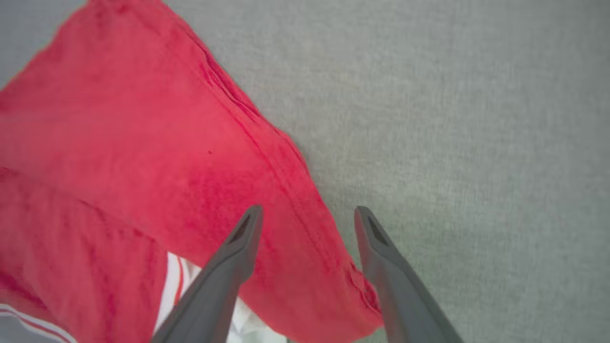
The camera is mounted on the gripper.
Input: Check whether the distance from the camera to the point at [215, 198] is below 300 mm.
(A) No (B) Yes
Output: (B)
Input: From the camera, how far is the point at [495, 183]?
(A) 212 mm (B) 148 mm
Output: (B)
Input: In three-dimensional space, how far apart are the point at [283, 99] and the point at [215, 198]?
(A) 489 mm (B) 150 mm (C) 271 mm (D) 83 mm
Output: (D)
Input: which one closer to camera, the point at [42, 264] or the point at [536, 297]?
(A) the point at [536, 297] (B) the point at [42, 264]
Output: (A)
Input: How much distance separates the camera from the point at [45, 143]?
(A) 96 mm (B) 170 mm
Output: (B)
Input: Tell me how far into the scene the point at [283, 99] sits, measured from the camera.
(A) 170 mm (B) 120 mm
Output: (A)
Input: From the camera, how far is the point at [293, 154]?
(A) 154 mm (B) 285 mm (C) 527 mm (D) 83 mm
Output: (A)
